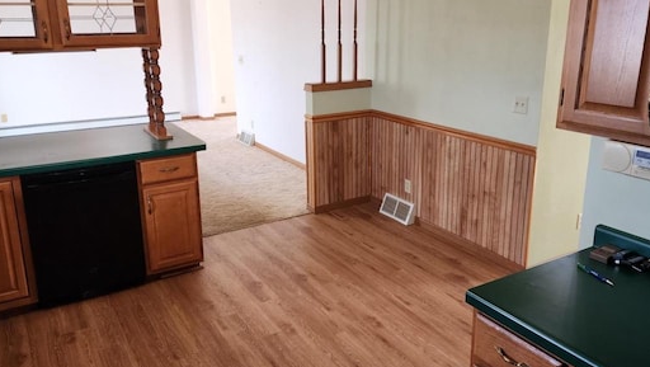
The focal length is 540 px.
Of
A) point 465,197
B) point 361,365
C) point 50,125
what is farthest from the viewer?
point 50,125

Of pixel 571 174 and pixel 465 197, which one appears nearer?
pixel 571 174

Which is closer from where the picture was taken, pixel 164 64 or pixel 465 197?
pixel 465 197

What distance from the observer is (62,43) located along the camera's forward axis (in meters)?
3.07

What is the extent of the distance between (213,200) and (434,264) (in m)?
2.33

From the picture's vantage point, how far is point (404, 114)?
4443 mm

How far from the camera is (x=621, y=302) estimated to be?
1.49 meters

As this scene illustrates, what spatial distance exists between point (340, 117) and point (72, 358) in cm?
279

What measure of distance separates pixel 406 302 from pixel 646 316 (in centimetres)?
192

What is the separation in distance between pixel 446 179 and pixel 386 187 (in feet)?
2.59

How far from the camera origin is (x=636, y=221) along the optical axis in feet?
5.65

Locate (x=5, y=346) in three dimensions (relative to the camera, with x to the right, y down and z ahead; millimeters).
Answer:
(-1676, 853, 2865)

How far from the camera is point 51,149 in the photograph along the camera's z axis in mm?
3321

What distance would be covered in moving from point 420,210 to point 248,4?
3766mm

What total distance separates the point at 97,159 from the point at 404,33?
2491mm

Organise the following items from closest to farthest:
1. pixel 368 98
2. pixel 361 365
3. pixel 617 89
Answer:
pixel 617 89, pixel 361 365, pixel 368 98

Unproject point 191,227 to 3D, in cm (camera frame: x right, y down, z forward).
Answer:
(-88, 29, 358)

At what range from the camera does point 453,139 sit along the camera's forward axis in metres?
3.97

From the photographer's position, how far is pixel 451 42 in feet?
12.6

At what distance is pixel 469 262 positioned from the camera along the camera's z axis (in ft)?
12.5

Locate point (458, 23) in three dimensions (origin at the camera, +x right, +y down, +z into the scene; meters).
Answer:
(0.94, -1.12, 3.75)

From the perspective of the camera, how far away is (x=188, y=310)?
3.21 metres

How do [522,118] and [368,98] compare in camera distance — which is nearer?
[522,118]
